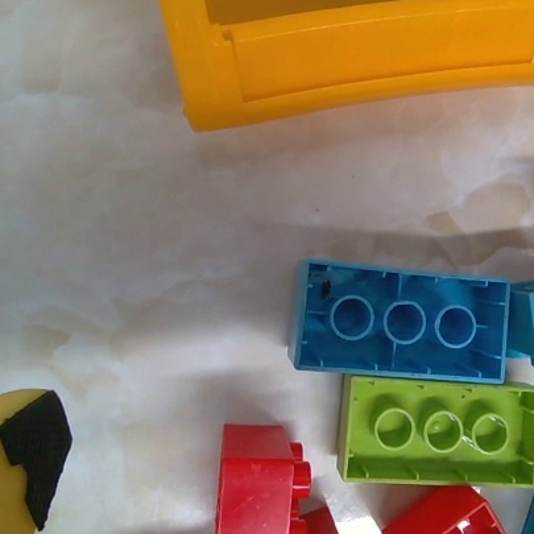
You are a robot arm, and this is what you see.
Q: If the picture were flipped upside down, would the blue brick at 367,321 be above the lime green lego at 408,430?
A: No
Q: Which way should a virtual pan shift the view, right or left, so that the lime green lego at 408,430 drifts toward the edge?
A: Left
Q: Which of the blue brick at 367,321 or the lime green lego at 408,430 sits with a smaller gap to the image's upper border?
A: The blue brick
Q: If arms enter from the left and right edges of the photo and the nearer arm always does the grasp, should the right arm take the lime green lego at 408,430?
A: Yes
